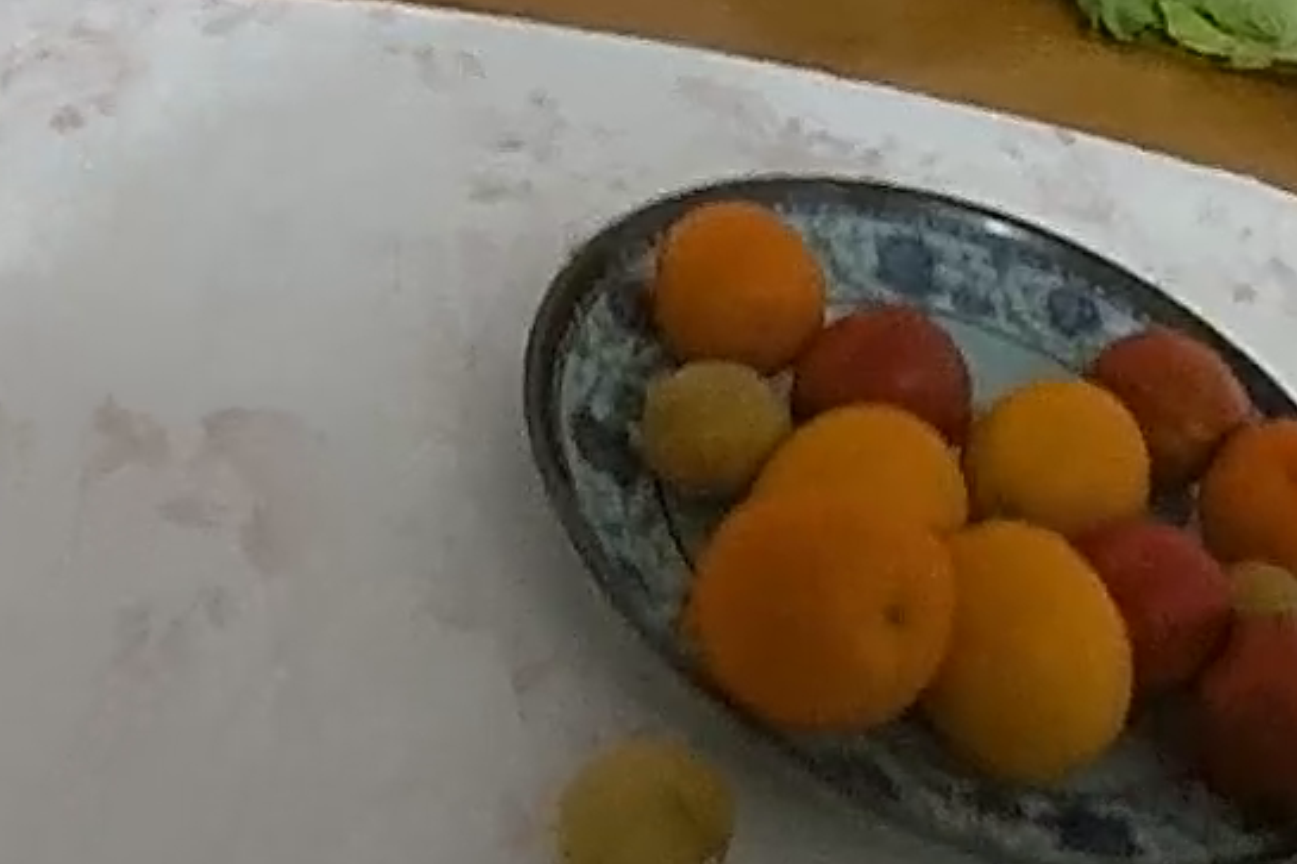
If you read the photo like a line of Hebrew text, does the blue patterned plate at (1029, 305) come after or before the middle?
A. after
B. before
Answer: B
If this photo were cropped to just its right half, would most of the blue patterned plate at (1029, 305) survive the crop?
A. no
B. yes
Answer: B
